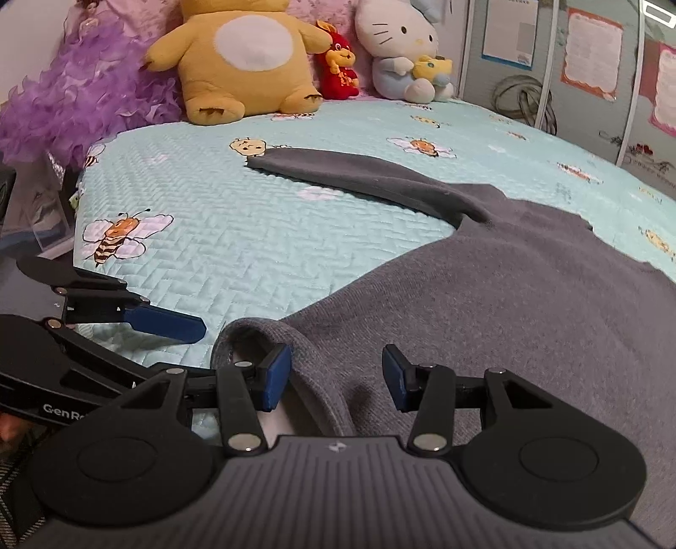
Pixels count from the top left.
Q: the depth at the point at (351,202)? Tell me briefly.
A: The point at (351,202) has a depth from the camera of 38.7 centimeters.
Q: the depth at the point at (423,134)? Tell me briefly.
A: The point at (423,134) has a depth from the camera of 69.9 centimeters.
Q: the depth at the point at (287,319)? Tell me briefly.
A: The point at (287,319) has a depth from the camera of 21.3 centimeters.
Q: the depth at the point at (509,244)? Tell me briefly.
A: The point at (509,244) has a depth from the camera of 30.2 centimeters.
Q: the depth at the point at (525,357)? Tell me briefly.
A: The point at (525,357) has a depth from the camera of 19.4 centimeters.
Q: the depth at the point at (171,207)? Tell me briefly.
A: The point at (171,207) has a depth from the camera of 36.0 centimeters.
Q: how far is it the point at (525,357) to the point at (287,319)
Tell me briefly.
A: As the crow flies, the point at (525,357) to the point at (287,319) is 17.4 centimeters.
